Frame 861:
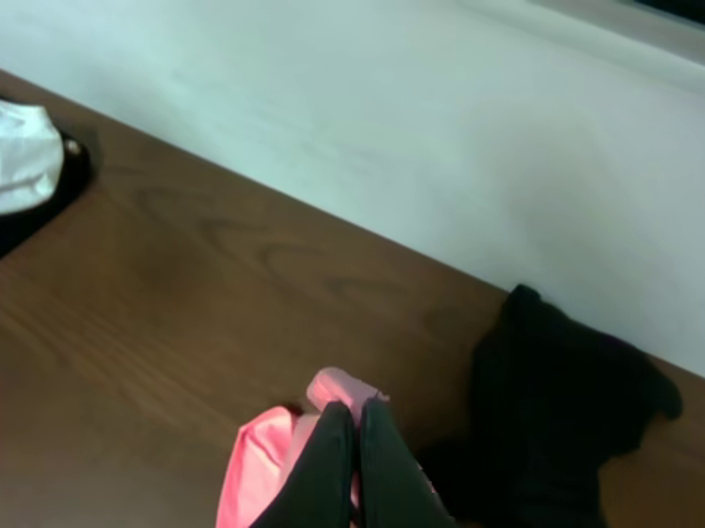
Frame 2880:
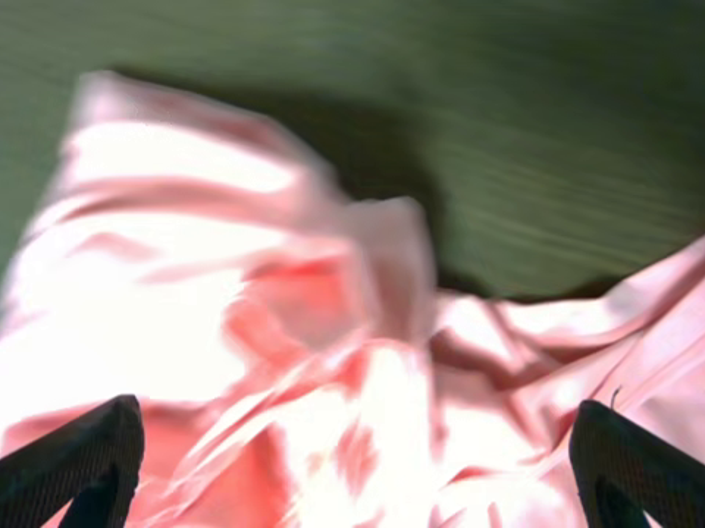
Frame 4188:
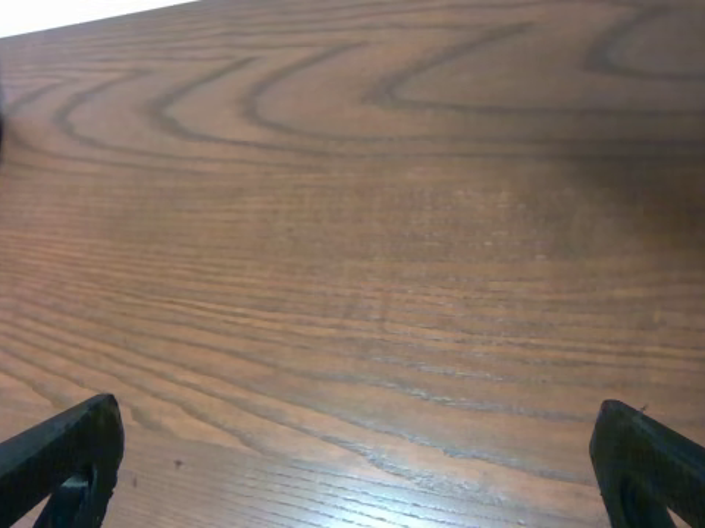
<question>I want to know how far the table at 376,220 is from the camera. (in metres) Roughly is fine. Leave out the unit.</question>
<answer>0.31</answer>
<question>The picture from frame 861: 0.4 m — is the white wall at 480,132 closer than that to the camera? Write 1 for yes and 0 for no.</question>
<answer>0</answer>
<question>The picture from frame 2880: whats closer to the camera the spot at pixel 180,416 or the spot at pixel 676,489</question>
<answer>spot at pixel 676,489</answer>
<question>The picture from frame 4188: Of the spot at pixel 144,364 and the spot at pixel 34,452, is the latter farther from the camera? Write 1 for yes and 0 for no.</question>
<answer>0</answer>
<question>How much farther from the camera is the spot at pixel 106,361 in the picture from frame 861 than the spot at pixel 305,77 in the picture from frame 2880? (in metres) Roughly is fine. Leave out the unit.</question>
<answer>0.35</answer>
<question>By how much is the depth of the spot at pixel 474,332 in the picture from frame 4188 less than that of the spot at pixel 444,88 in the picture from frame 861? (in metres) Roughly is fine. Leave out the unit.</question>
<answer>0.20</answer>
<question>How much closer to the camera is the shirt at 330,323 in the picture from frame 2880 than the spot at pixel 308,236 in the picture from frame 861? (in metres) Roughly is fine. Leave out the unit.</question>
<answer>0.52</answer>
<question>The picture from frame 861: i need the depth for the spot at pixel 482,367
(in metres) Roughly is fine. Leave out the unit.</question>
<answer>0.59</answer>
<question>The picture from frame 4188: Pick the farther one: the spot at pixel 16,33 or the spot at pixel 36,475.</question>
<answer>spot at pixel 16,33</answer>
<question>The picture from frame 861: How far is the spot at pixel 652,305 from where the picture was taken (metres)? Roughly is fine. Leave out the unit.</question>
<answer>0.58</answer>
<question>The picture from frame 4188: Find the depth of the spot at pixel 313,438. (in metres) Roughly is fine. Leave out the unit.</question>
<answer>0.29</answer>
